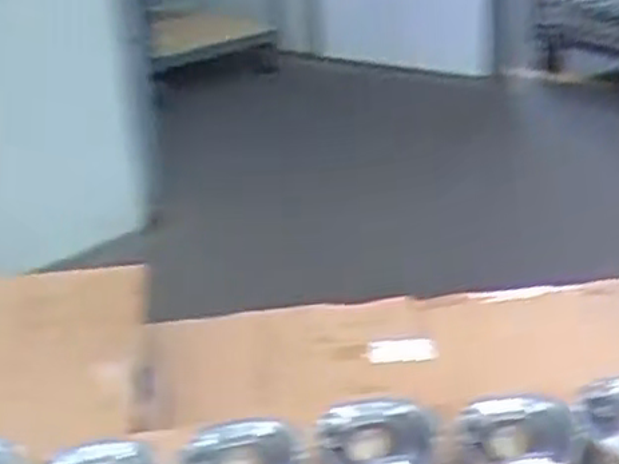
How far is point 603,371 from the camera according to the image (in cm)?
150.4

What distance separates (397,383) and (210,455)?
1.878 feet

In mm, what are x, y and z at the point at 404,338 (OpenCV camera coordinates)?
(146, 165, 1346)

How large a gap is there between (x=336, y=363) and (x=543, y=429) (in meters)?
0.50

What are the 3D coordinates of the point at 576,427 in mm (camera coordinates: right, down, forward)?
(259, 189, 844)

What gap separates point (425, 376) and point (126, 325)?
46.6 centimetres

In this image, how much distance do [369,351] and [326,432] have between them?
484 mm

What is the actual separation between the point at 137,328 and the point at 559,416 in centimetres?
71.0

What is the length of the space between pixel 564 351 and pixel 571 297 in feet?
0.32

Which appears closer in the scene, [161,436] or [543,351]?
[161,436]

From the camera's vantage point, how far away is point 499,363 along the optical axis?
1.43m

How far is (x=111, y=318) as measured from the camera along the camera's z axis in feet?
4.38

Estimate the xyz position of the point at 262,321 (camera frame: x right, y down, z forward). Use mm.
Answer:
(-73, 141, 1367)

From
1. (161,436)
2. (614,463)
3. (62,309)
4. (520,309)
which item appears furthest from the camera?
(520,309)

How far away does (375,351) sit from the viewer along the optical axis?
1.30 metres

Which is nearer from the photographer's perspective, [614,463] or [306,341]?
[614,463]

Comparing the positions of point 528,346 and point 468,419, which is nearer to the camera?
point 468,419

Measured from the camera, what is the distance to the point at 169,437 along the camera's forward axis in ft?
3.12

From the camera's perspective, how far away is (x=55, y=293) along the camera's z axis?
4.187ft

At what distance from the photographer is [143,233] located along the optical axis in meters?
2.50

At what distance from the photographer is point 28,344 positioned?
1.16 meters

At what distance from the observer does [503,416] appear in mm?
826

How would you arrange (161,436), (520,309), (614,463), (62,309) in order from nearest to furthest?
(614,463)
(161,436)
(62,309)
(520,309)
